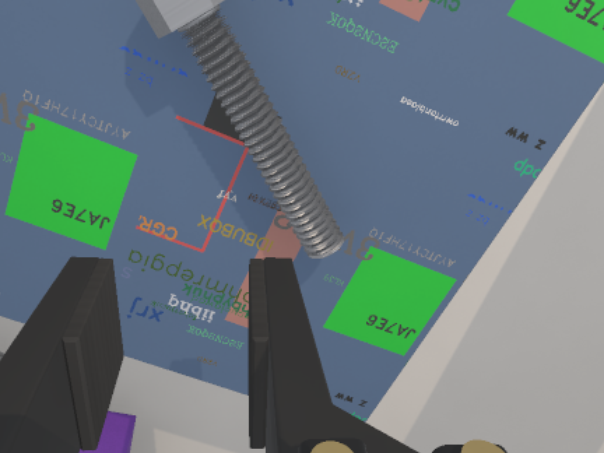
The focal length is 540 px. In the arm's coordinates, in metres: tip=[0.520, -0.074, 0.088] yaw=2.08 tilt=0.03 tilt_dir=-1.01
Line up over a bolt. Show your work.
Bolt: pixel (239, 91)
Spot straight below the gripper: (204, 217)
Offset right in the picture ≈ 0.009 m
Offset up in the picture ≈ 0.033 m
Picture right, in the arm's axes = (cos(yaw), sin(yaw)) = (cos(2.08), sin(2.08)) = (-0.487, 0.873)
Picture up, in the arm's axes = (-sin(yaw), cos(yaw)) = (-0.873, -0.487)
Move = offset right × picture right + offset up × picture up = 0.009 × (-0.487, 0.873) + 0.033 × (-0.873, -0.487) = (-0.033, -0.008) m
Goal = tip + move = (0.520, -0.074) + (-0.033, -0.008) = (0.487, -0.082) m
Length of the move = √((-0.033)² + (-0.008)²) = 0.034 m
Lined up before moving (within 0.02 m)? 0.034 ≥ 0.02, so no
